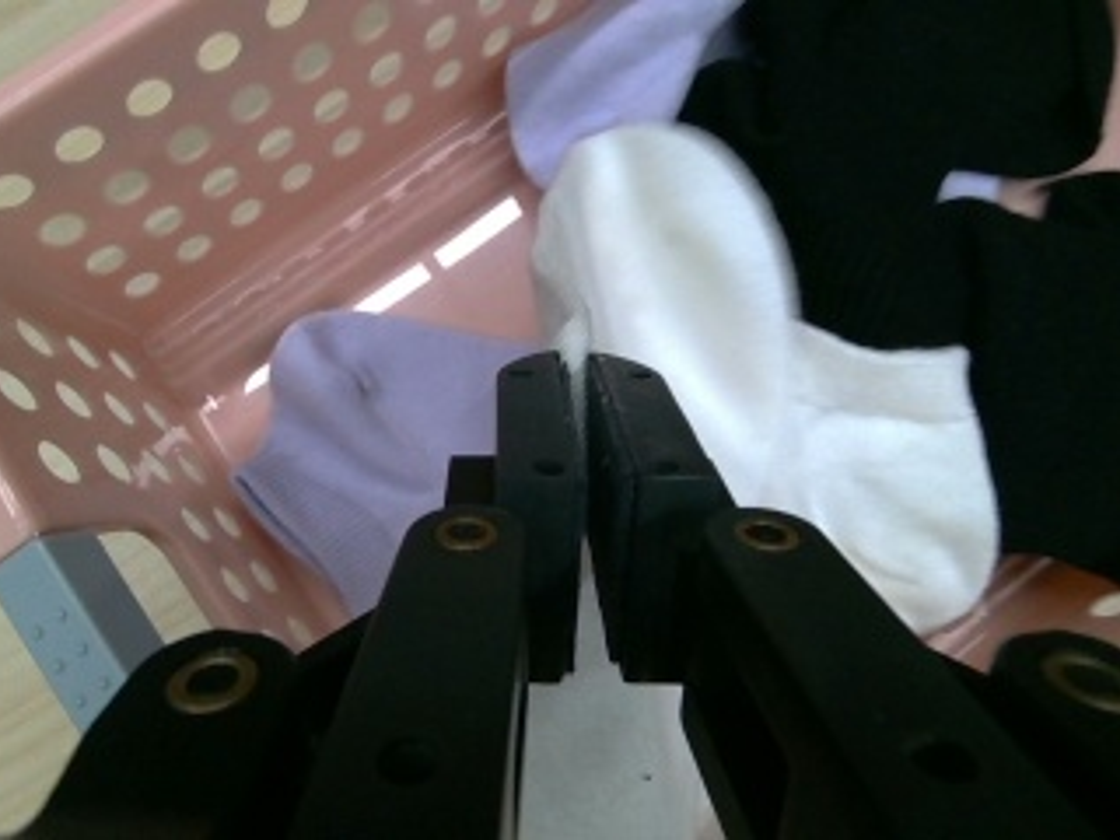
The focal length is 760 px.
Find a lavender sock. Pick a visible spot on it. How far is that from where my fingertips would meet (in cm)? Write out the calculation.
Where the fingertips would meet: at (590, 463), depth ~ 11.2 cm
Lavender sock: at (358, 435), depth ~ 18.5 cm
Ahead = object depth - fingertip depth = 18.5 - 11.2 = 7.3 cm
Right of the fingertips ~ -5.0 cm
Down from the fingertips ~ -0.2 cm
Straight-line distance = sqrt(ahead**2 + right**2 + down**2) = sqrt(7.3**2 + (-5.0)**2 + (-0.2)**2) = 8.9 cm
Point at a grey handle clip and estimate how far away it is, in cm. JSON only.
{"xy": [68, 607], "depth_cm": 11.0}
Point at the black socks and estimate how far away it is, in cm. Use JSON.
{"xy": [1041, 316], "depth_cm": 17.4}
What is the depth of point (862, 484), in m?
0.163
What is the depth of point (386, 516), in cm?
18.6
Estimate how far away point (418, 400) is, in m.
0.192
